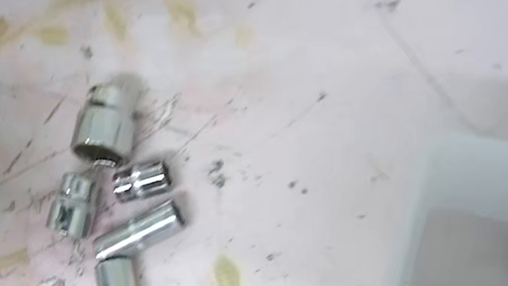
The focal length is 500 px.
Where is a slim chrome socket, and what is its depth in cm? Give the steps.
Location: (159, 222)
Endpoints: (96, 257), (179, 211)
Size in the image = √((179 - 96)² + (257 - 211)²) = 95 px
Real size ≈ 4.9 cm
Depth = focal length · real size / size in the image = 500 · 4.9 / 95 = 25.8 cm
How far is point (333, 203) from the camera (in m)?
0.239
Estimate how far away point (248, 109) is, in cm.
26.2
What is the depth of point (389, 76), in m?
0.239
